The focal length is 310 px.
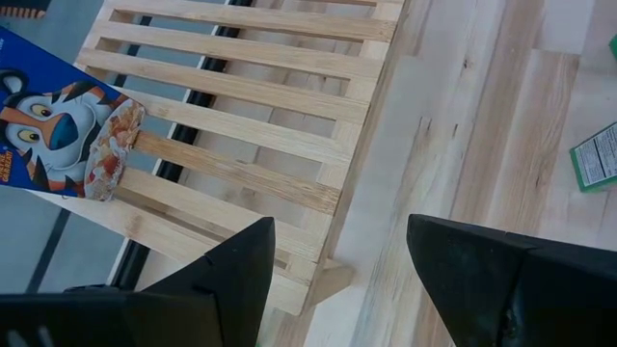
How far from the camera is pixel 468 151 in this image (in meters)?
0.324

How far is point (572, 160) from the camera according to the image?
294 mm

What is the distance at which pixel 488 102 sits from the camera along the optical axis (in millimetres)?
330

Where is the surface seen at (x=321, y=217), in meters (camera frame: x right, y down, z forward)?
(0.005, 0.022, 0.172)

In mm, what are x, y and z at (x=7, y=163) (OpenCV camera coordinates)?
(-157, -7, 159)

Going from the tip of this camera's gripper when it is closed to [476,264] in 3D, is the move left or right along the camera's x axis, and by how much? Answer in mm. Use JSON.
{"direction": "right", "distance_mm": 27}

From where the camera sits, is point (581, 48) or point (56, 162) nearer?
point (56, 162)

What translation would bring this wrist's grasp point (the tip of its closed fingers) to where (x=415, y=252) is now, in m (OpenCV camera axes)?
(0.023, 0.005, -0.011)

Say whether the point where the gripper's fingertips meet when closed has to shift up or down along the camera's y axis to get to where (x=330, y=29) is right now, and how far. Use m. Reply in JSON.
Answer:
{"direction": "up", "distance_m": 0.112}

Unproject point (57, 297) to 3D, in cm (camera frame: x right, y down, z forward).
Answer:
(-2.8, 1.3, 3.4)

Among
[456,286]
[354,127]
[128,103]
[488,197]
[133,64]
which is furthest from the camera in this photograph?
[488,197]

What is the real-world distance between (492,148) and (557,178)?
0.063 meters

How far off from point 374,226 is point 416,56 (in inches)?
8.14

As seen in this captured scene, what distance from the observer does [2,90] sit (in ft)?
0.494

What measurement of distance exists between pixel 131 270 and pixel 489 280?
0.414 meters

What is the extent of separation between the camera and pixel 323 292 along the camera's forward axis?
22.2 centimetres

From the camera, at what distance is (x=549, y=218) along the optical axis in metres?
0.289

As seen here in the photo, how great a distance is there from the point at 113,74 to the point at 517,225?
37.6 cm

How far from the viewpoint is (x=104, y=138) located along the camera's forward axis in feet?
0.653

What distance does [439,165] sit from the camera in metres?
0.329

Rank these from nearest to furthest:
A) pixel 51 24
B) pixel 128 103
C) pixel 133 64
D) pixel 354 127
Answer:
1. pixel 354 127
2. pixel 128 103
3. pixel 133 64
4. pixel 51 24

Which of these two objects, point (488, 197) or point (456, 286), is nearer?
point (456, 286)

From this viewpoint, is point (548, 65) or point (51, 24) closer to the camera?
point (548, 65)

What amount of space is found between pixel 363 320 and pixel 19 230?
208.5 cm

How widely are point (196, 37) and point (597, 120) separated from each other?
0.368m

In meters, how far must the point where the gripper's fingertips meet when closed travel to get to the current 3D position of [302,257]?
0.068

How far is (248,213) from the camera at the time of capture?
18.6 centimetres
